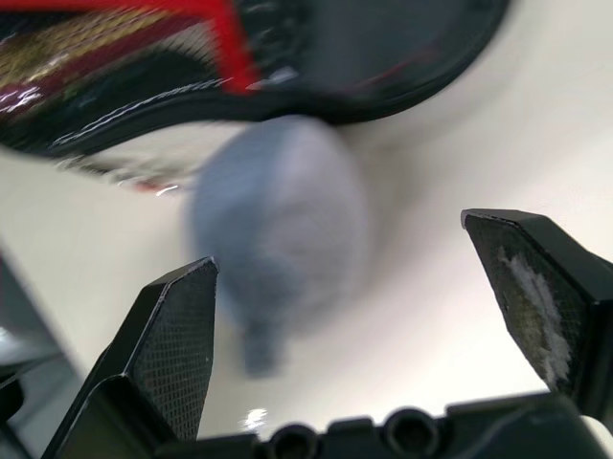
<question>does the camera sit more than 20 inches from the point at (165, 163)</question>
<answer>No</answer>
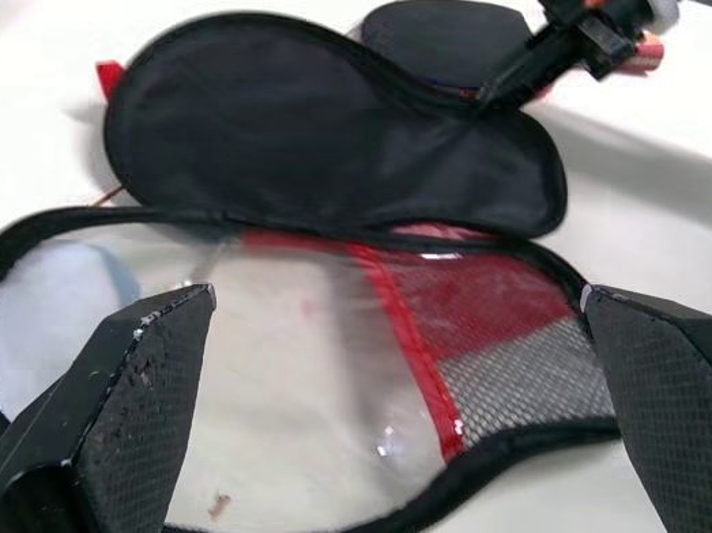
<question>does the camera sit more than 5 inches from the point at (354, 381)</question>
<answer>Yes</answer>
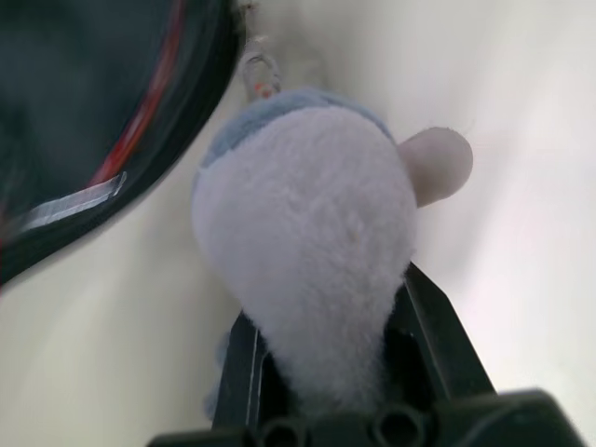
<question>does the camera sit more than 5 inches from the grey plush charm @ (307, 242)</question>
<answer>No</answer>
